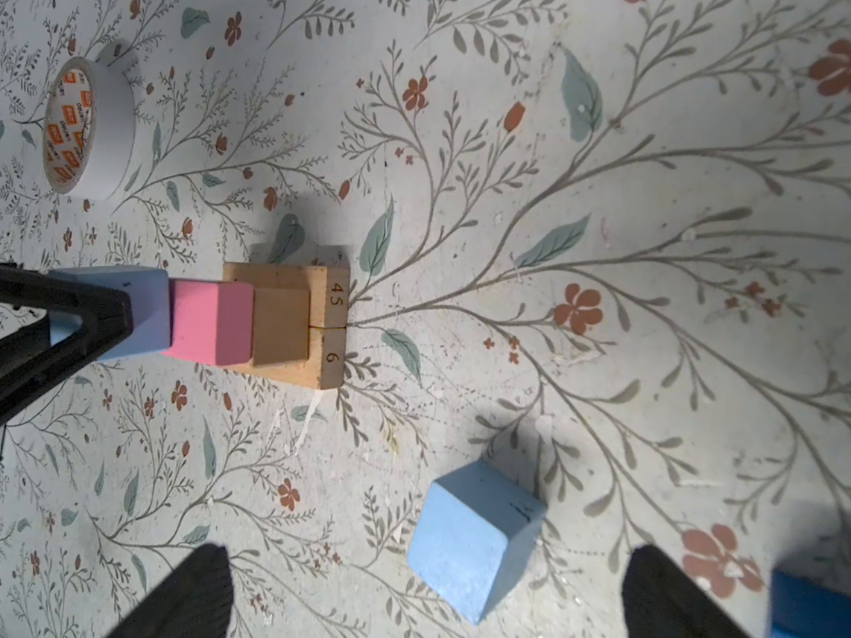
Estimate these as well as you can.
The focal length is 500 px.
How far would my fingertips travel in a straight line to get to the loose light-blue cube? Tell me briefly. 6.1 centimetres away.
